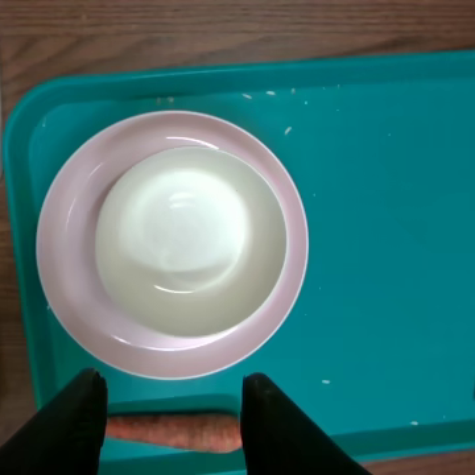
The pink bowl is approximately 18.5 centimeters in width.
